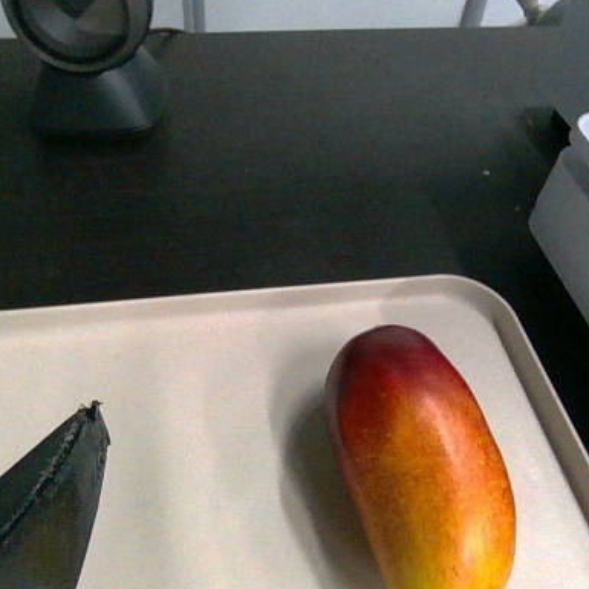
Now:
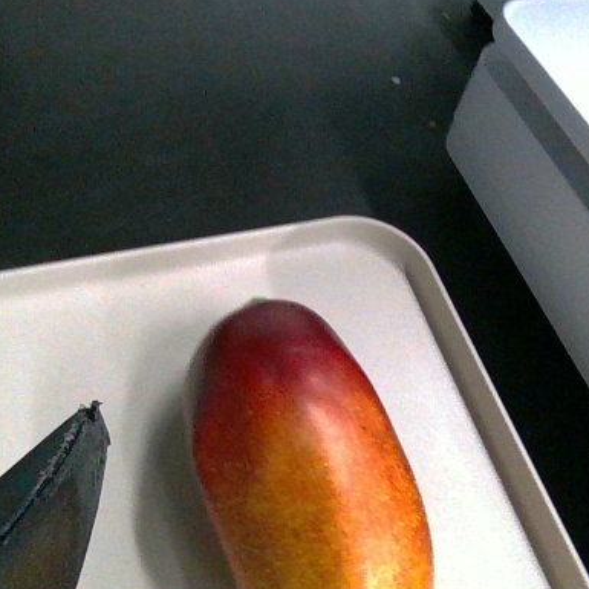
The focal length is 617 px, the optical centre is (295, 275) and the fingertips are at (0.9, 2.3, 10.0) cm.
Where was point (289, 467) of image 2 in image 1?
[412, 432]
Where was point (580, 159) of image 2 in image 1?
out of view
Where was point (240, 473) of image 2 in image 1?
[375, 436]
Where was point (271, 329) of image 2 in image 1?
[395, 341]
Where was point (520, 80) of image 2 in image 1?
out of view
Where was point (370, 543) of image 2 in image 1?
[471, 491]
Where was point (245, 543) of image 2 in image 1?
[377, 486]
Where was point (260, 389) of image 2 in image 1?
[390, 378]
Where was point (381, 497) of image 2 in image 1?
[479, 462]
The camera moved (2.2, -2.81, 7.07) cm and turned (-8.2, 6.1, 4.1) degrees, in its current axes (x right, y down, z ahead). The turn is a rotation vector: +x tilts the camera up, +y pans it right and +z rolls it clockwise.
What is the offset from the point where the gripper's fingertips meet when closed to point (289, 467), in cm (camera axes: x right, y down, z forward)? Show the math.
In image 1: (412, 432)
Lens distortion: small
Without the rotation = (412, 432) rotated by (8.2, -6.1, -4.1) degrees = (350, 333)
Disparity in y = 333 - 467 = -134 px
Pixels from centre = 333 - 275 = 58 px
Depth = (focal length × move down - pixels from centre × move ahead) / disparity = (617 × (-2.81) - 58 × 7.07) / (-134) = (-1733.77 - 410.06) / (-134) = -2143.83 / (-134) = 16.0 cm
Right of the camera = (x - centre x) × depth / focal length = (289 - 295) × 16.0 / 617 = -0.2 cm
Down from the camera = (y - centre y) × depth / focal length = (467 - 275) × 16.0 / 617 = 5.0 cm
From the fingertips = (right, down, depth) - fingertips = (-0.2, 5.0, 16.0) - (0.9, 2.3, 10.0) = (-1.1, 2.7, 6.0) cm
Between the fingers? no
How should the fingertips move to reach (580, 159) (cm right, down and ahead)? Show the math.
In image 1: out of view, so can't triangulate
Depth by eye ≈ 21.0 cm
Right of the camera = (x - centre x) × depth / focal length = (580 - 295) × 21.0 / 617 = 9.7 cm
Down from the camera = (y - centre y) × depth / focal length = (159 - 275) × 21.0 / 617 = -3.9 cm
From the fingertips = (right, down, depth) - fingertips = (9.7, -3.9, 21.0) - (0.9, 2.3, 10.0) = (8.8, -6.2, 11.0) cm
Between the fingers? no
